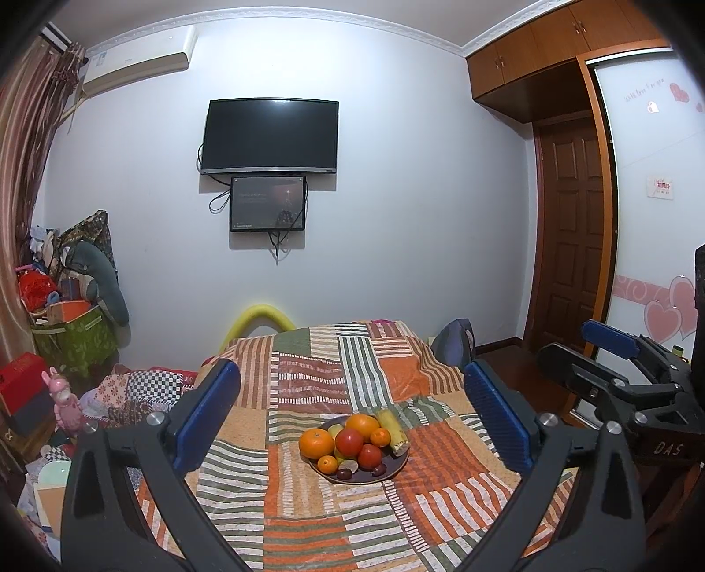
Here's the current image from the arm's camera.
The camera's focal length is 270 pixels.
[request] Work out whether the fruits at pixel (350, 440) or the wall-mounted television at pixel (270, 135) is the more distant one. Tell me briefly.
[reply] The wall-mounted television, I'd say.
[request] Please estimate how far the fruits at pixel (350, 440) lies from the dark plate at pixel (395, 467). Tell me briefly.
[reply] 0.3 ft or so.
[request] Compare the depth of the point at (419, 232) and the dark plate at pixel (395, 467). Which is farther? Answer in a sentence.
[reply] The farther one is the point at (419, 232).
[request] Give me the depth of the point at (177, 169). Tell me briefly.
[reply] 3.8 ft from the camera.
